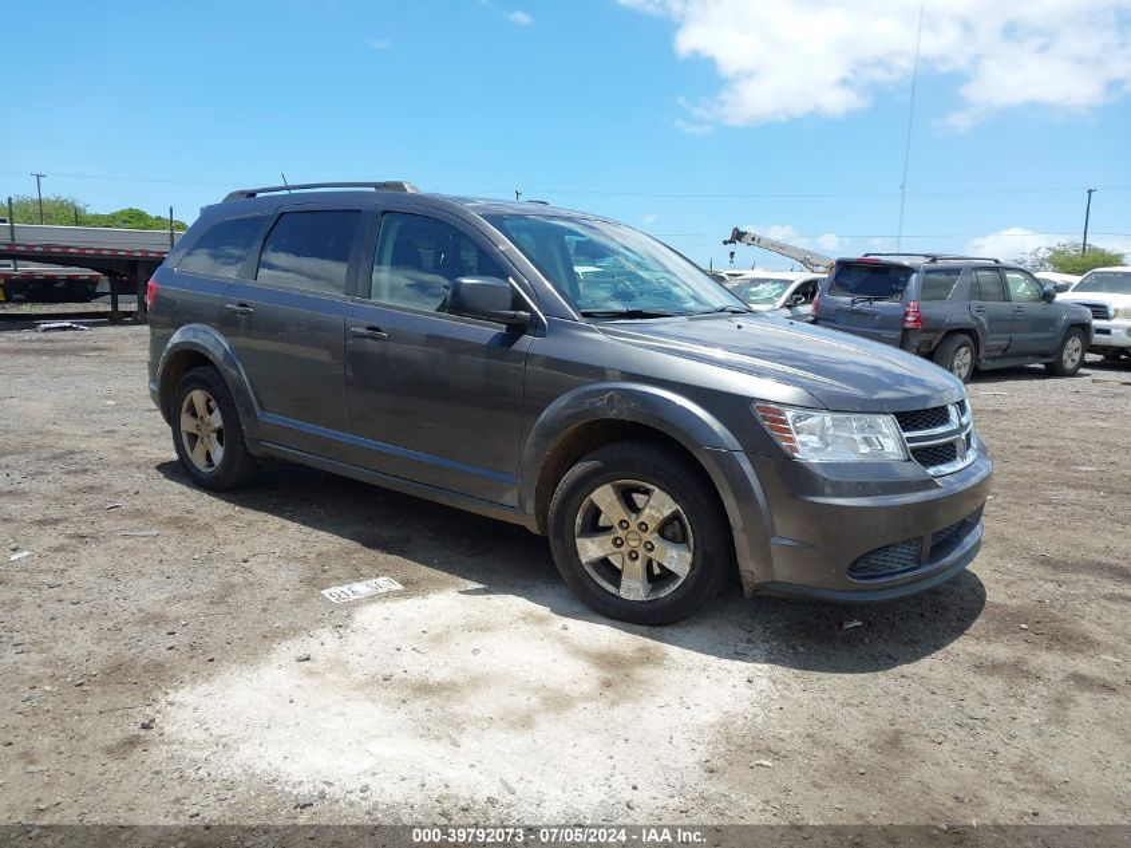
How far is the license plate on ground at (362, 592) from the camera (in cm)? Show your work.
Edges: (325, 598), (398, 582)
Real span: about 34.5 cm
Span in pixels = sqrt((398 - 325)^2 + (598 - 582)^2) = 75 px
Focal length: about 940 px
Distance = focal length * real span / span in pixels = 940 * 34.5 / 75 = 432.4 cm
